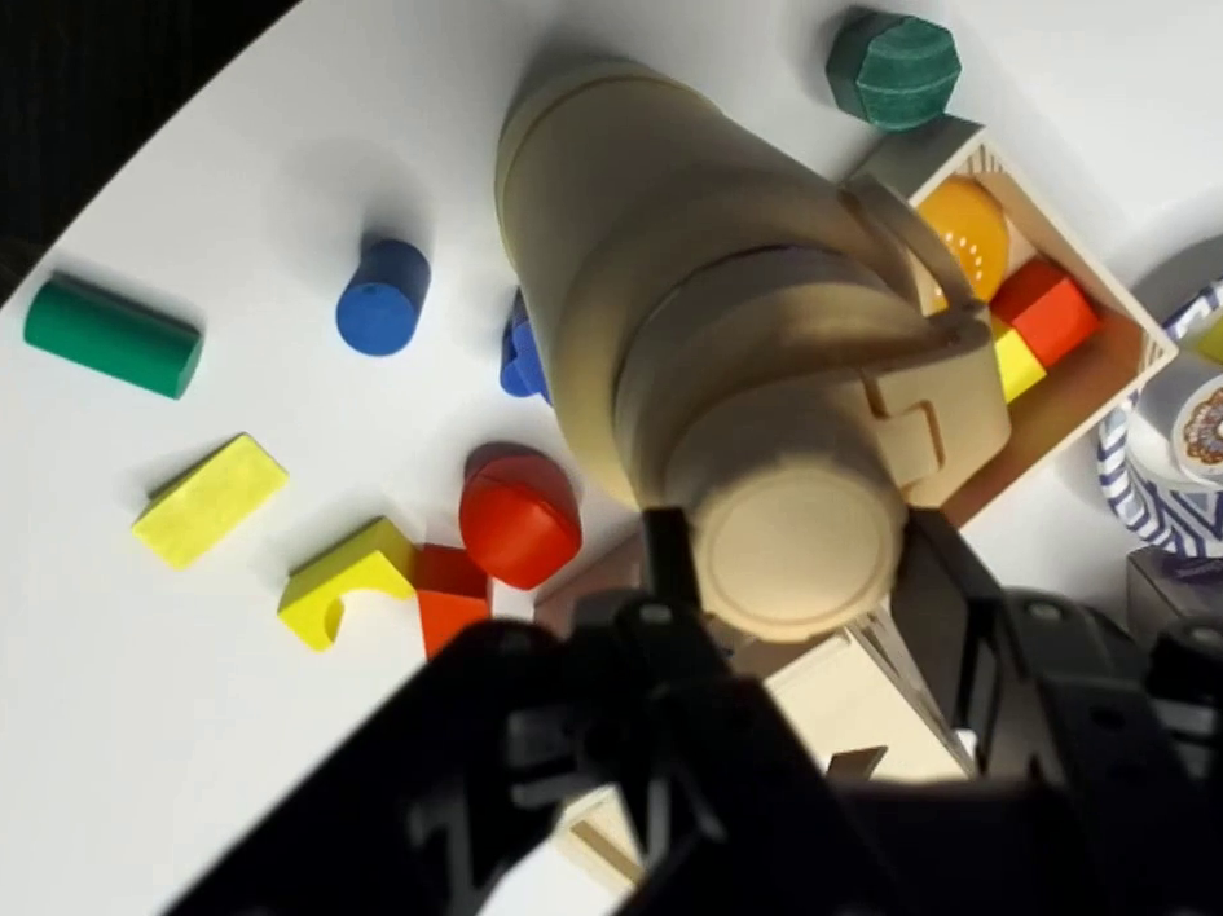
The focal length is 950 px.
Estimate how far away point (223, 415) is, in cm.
43.7
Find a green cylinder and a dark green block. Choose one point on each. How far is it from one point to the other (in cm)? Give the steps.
Green cylinder: at (113, 337), depth ≈ 39.0 cm
Dark green block: at (893, 70), depth ≈ 34.8 cm
Gap across the image ≈ 32.2 cm
Depth gap = 39.0 - 34.8 = 4.2 cm
Distance = sqrt(gap across the image^2 + depth gap^2) = sqrt(32.2^2 + 4.2^2) = 32.5 cm
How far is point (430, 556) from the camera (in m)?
0.468
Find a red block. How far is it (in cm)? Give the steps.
Position in the image: (520, 520)
Edge pixels: (520, 447), (520, 590)
Apparent size = 590 - 447 = 143 px
Actual size ≈ 6.7 cm
Depth = focal length * actual size / apparent size = 950 * 6.7 / 143 = 44.5 cm
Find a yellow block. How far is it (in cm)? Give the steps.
Position in the image: (211, 501)
Edge pixels: (150, 548), (264, 450)
Apparent size = sqrt((264 - 150)^2 + (548 - 450)^2) = 150 px
Actual size ≈ 7.1 cm
Depth = focal length * actual size / apparent size = 950 * 7.1 / 150 = 45.0 cm
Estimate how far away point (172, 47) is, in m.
1.089
